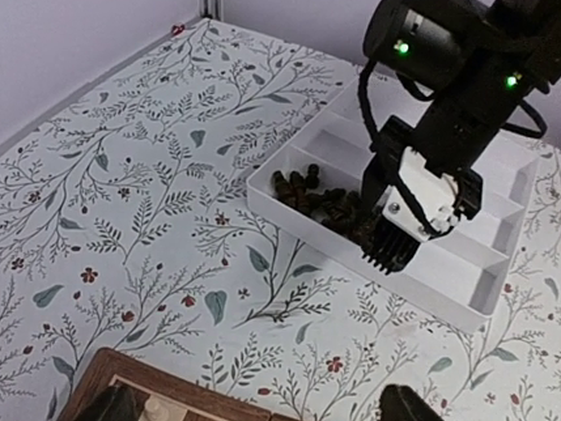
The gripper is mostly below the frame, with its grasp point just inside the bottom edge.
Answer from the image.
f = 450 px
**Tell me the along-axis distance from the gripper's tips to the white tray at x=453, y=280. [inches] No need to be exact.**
10

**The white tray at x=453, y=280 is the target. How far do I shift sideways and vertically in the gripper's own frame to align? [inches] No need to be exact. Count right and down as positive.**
(7, 7)

